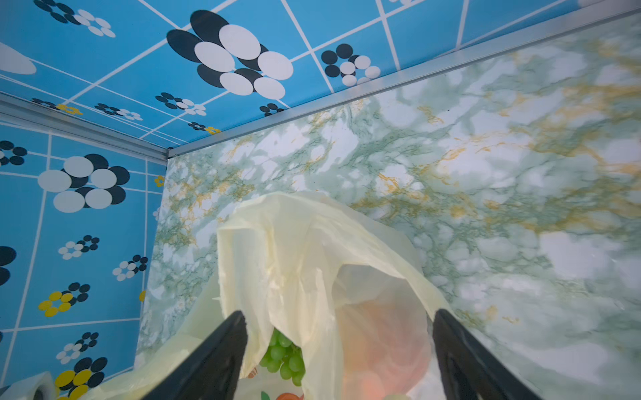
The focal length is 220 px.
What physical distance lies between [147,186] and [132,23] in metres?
0.458

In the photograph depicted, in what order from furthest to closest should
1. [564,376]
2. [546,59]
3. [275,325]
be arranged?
[546,59] → [564,376] → [275,325]

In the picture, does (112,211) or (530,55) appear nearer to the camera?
(530,55)

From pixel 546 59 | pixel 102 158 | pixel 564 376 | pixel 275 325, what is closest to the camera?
pixel 275 325

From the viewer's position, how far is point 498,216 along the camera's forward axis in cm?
24.2

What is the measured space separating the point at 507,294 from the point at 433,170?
144 mm

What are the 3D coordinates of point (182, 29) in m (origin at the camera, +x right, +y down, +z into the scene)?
(-0.210, -0.216, 0.310)

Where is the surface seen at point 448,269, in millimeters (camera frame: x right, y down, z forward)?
(131, 78, 254)

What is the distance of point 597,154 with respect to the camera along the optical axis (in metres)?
0.214

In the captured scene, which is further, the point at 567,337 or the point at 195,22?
the point at 195,22

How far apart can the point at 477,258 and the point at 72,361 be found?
825mm

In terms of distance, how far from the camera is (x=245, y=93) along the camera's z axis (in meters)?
0.428

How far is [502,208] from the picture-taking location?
0.241 meters

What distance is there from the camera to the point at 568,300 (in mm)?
205

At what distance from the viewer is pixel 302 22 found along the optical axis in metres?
0.298

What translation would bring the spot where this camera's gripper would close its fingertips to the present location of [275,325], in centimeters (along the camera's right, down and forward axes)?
(-3.8, 2.9, 5.2)

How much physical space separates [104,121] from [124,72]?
0.227 metres

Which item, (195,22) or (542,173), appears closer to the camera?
(542,173)

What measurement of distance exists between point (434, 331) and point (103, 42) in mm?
521

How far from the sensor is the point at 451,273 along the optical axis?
251 mm

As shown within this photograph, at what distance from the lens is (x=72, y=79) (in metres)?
0.400

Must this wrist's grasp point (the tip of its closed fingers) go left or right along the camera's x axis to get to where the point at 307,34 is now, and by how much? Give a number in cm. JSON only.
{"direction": "left", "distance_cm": 3.6}

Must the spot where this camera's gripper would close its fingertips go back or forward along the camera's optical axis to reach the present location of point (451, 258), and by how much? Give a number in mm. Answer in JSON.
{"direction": "forward", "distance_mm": 159}

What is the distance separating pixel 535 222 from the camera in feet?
0.742

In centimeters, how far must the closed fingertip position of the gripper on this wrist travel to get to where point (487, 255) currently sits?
21.9

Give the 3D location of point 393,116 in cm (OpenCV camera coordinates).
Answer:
(8.7, -10.7, 32.1)

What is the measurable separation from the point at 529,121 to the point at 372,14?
0.220 m
